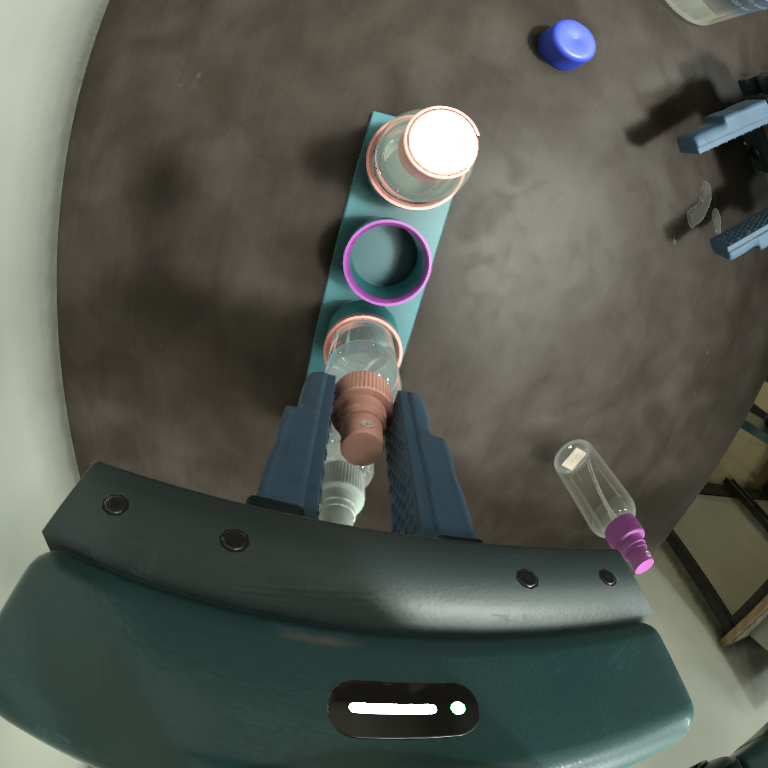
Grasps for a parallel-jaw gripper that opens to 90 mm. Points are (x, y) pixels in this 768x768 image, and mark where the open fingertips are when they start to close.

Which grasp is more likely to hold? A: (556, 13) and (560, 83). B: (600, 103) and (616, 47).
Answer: A

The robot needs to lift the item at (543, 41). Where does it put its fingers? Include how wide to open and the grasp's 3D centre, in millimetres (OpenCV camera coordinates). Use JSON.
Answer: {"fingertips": [[533, 16], [588, 81]], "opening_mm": 50, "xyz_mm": [102, -191, 151]}

